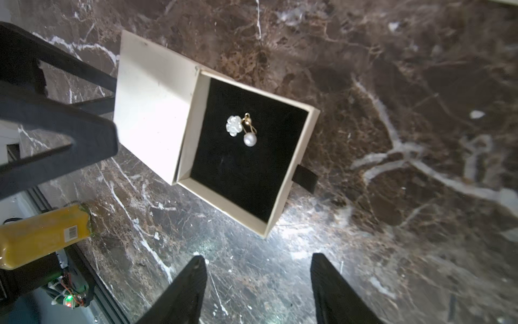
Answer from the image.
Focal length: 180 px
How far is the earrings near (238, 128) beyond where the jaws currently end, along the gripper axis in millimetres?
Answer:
51 mm
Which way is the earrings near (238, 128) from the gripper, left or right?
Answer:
left
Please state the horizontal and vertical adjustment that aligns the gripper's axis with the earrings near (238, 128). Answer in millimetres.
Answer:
left 14 mm, up 53 mm
